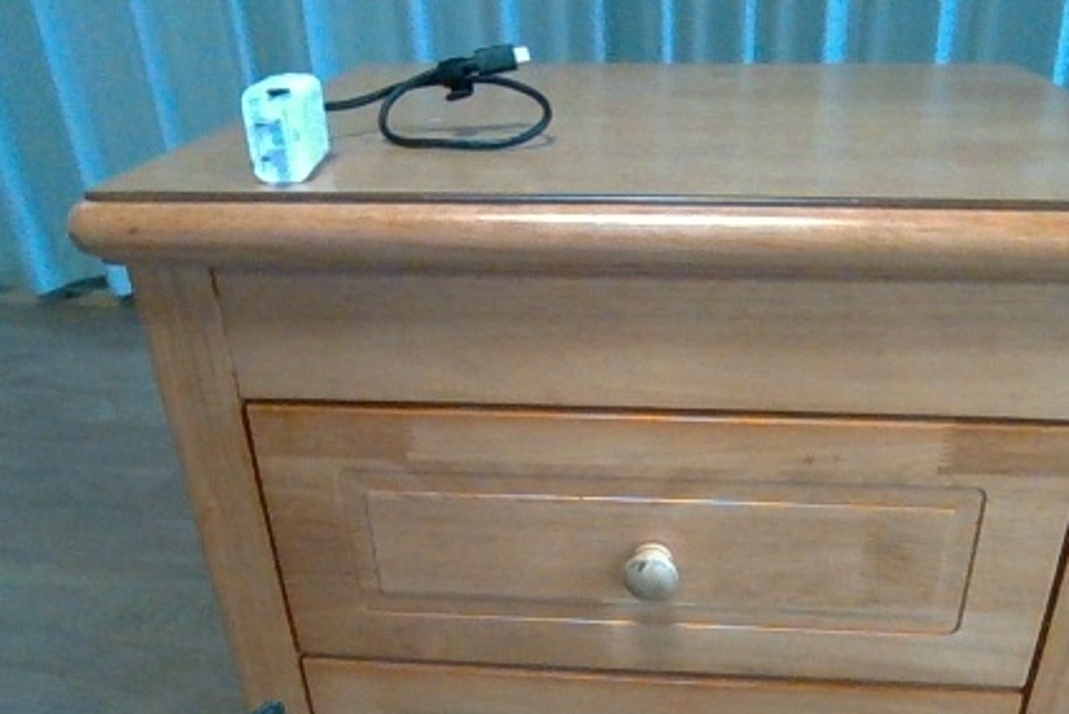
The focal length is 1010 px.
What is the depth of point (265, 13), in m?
1.50
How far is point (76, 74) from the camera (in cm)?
160.6
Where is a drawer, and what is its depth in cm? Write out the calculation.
Pixel: (838, 551)
Opposite edges: (272, 535), (1056, 556)
Size in pixels = sqrt((1056 - 272)^2 + (556 - 535)^2) = 784 px
Real size: about 37.0 cm
Distance from the camera = focal length * real size / size in pixels = 1010 * 37.0 / 784 = 47.7 cm
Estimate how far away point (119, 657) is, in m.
0.94
